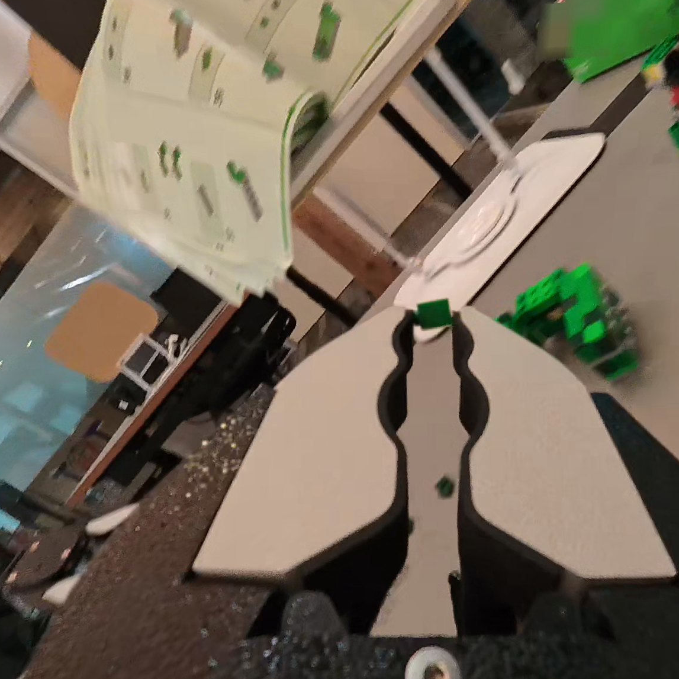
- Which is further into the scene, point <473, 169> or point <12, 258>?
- Point <12, 258>
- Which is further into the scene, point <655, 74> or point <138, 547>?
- Point <655, 74>
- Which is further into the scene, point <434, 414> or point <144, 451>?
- Point <144, 451>
